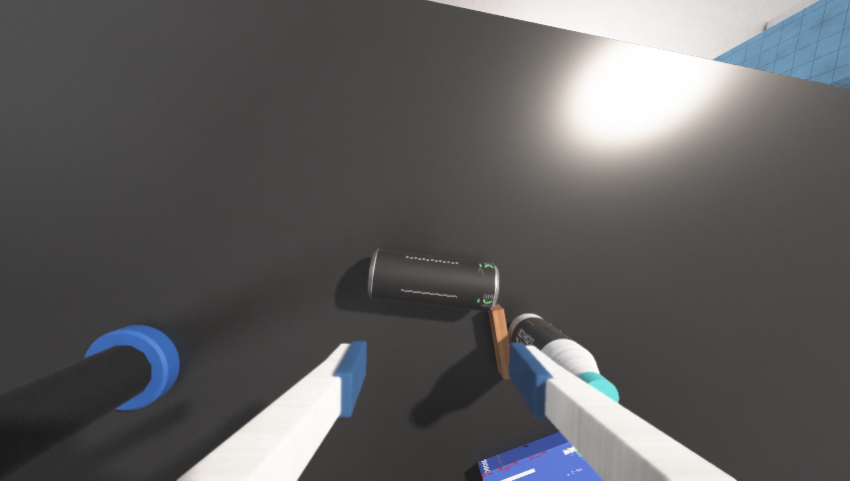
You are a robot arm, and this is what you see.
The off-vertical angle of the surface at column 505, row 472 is 89 deg.
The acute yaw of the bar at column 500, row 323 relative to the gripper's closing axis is 79 deg.
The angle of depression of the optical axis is 86 deg.
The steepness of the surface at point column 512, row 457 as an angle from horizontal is 89 deg.
